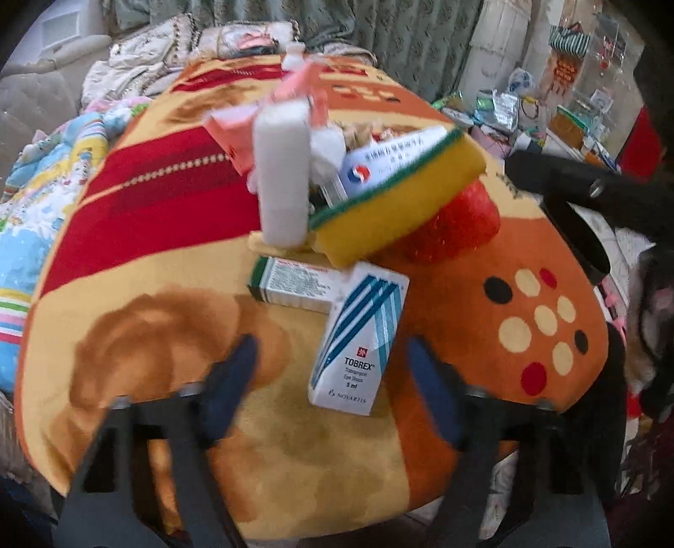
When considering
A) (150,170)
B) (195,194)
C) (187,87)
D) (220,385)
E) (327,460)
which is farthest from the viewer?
(187,87)

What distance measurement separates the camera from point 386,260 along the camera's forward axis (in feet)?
0.638

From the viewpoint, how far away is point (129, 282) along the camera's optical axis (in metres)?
0.156

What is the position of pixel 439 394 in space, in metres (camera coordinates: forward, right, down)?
(0.079, 0.037, 0.041)

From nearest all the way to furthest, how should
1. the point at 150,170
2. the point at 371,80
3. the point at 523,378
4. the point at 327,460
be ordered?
1. the point at 327,460
2. the point at 523,378
3. the point at 150,170
4. the point at 371,80

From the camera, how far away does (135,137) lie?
0.957ft

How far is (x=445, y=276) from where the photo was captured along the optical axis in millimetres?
193

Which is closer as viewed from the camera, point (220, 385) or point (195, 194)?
point (220, 385)

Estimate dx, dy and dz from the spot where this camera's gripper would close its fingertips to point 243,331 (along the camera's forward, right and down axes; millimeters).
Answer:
(19, -55, -1)

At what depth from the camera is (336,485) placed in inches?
4.10

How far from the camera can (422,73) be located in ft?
5.656

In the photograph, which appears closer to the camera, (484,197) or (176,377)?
(176,377)

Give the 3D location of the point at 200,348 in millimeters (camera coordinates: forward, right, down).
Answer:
(139, -81, 44)

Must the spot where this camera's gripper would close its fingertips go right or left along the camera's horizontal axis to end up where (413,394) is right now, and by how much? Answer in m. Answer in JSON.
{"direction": "right", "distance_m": 0.048}

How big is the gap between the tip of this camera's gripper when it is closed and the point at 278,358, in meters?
0.037

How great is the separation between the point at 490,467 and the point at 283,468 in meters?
0.107

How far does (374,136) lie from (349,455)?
35.6 centimetres

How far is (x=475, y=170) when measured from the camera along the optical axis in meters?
0.110

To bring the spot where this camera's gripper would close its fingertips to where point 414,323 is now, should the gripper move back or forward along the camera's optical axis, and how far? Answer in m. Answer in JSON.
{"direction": "forward", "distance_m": 0.036}

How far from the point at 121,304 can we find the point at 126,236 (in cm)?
7.3

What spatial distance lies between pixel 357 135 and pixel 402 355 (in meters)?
0.201

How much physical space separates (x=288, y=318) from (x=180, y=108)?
18.83 inches

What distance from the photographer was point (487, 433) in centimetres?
5.3

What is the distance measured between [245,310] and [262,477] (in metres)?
0.102

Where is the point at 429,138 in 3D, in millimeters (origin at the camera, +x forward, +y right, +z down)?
(192, 83, -119)

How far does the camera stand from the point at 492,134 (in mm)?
1547

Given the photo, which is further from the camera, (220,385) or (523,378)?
(523,378)
